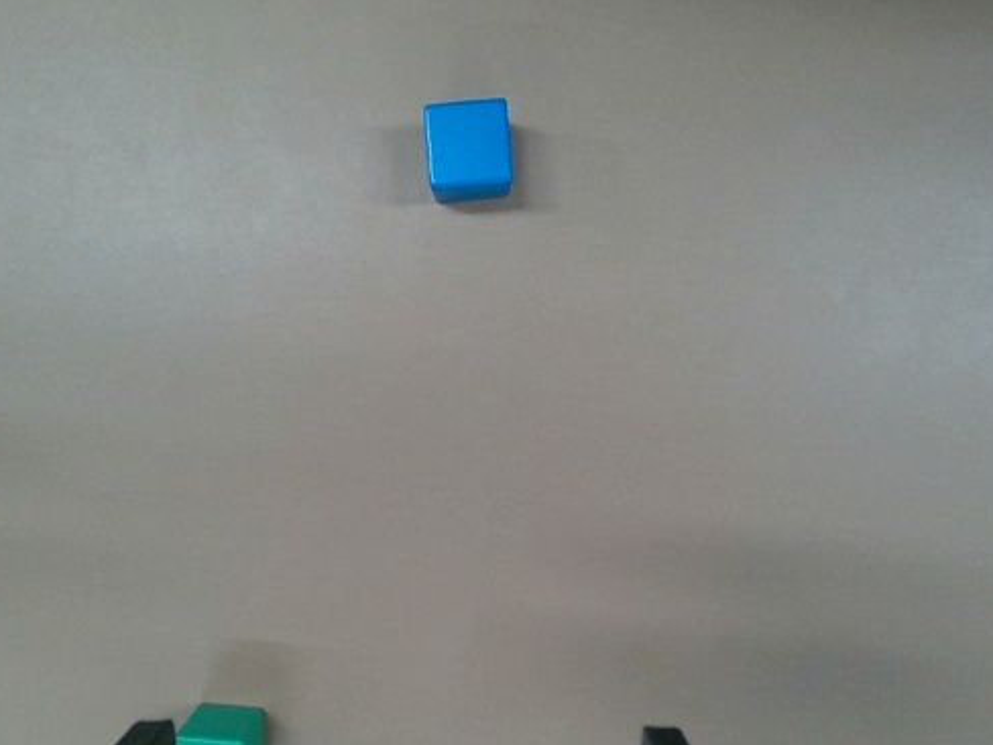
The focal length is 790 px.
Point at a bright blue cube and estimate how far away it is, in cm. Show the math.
Pixel: (471, 151)
Edges: (464, 102), (473, 197)
Size in the image = √((473 − 464)² + (197 − 102)²) = 95 px
Real size ≈ 5.5 cm
Distance from the camera = focal length × real size / size in the image = 790 × 5.5 / 95 = 45.7 cm
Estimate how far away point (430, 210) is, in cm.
52.5
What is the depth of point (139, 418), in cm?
55.5
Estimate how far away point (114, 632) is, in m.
0.58
